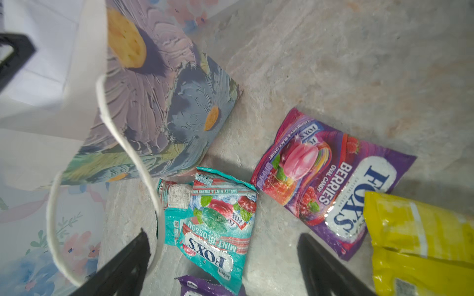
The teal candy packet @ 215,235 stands 0.044m high.
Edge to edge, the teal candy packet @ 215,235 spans 0.127m.
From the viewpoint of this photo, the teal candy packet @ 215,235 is 0.277m away.
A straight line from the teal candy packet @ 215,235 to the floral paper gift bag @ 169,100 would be 0.213m long.
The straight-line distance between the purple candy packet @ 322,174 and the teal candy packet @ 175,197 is 0.271m.
